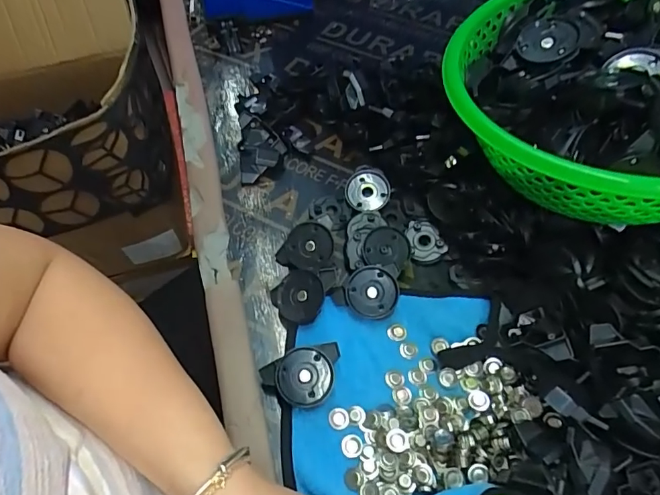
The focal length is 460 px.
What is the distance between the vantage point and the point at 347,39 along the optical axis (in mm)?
595

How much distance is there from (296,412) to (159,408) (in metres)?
0.10

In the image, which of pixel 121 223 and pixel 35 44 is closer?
pixel 121 223

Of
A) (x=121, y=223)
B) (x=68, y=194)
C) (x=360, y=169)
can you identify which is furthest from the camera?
(x=121, y=223)

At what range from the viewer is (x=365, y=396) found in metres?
0.35

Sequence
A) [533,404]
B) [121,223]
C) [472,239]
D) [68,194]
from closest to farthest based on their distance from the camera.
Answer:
[533,404] < [472,239] < [68,194] < [121,223]

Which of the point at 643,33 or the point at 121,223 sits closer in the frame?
the point at 643,33

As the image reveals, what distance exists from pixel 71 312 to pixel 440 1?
61.5cm

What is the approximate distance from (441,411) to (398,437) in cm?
4.0

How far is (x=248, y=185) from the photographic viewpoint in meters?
0.47

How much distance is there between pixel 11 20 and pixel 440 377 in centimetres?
83.8

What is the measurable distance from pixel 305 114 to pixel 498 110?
22.9 cm

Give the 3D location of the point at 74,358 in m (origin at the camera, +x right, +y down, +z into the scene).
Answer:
(-0.159, 0.069, 0.278)

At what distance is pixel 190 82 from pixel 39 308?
0.37 metres

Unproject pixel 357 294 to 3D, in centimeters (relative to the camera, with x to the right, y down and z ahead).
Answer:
(2.3, 3.9, 38.2)

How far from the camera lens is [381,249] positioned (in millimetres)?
407

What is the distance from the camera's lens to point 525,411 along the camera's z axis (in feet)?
1.09

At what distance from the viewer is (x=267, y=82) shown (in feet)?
1.75

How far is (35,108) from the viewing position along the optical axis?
2.596ft

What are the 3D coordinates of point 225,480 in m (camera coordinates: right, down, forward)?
(-0.057, 0.127, 0.247)

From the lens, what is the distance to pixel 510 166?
0.34m

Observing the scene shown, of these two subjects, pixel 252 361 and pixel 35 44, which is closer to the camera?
pixel 252 361

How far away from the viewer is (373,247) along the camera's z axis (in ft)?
1.34
